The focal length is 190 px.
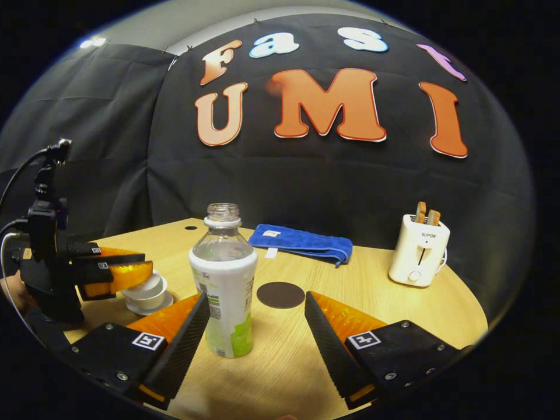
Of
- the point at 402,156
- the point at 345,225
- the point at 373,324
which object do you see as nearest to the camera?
the point at 373,324

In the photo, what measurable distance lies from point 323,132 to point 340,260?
411 mm

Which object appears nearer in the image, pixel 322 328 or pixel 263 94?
pixel 322 328

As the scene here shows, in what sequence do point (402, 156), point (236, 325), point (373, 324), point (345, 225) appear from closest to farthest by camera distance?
1. point (373, 324)
2. point (236, 325)
3. point (402, 156)
4. point (345, 225)

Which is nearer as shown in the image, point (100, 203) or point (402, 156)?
point (402, 156)

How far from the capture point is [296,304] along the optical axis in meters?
0.296

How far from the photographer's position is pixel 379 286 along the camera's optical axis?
352mm

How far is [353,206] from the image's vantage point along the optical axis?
54.1cm

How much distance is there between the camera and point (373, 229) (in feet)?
1.763

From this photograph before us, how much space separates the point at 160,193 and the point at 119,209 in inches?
11.21

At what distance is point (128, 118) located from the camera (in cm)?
61.5

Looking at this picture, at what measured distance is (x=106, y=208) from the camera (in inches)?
26.08

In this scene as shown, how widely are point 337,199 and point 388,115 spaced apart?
34.5 cm

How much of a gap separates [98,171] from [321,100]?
1048 mm

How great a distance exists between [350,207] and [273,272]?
1.040ft

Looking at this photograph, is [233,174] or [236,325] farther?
[233,174]

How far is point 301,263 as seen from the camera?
45.3 centimetres

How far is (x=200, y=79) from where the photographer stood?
602 millimetres

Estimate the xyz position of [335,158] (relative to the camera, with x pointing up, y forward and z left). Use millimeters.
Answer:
(172, 518, -168)

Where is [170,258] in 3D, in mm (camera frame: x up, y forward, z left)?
(-152, 428, 296)

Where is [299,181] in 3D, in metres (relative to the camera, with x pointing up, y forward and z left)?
(0.101, 0.580, -0.063)

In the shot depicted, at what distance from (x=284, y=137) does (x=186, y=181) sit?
0.464m

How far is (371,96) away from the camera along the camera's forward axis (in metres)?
0.412
